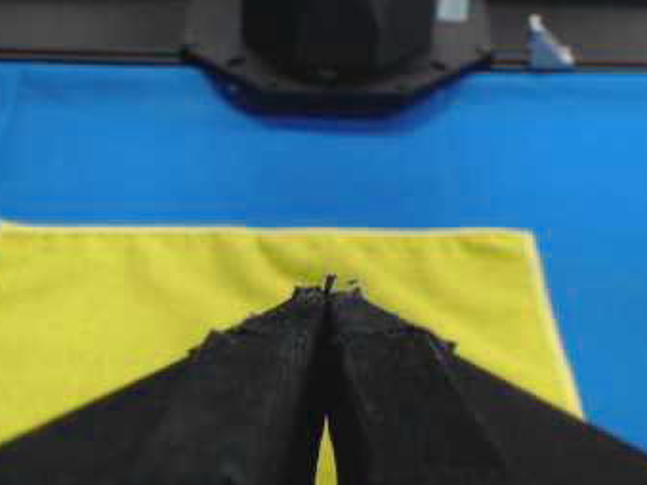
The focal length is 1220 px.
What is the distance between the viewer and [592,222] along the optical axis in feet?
2.06

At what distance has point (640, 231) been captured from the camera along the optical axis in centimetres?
62.0

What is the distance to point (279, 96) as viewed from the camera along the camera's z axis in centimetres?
73.0

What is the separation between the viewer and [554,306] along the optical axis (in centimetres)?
57.0
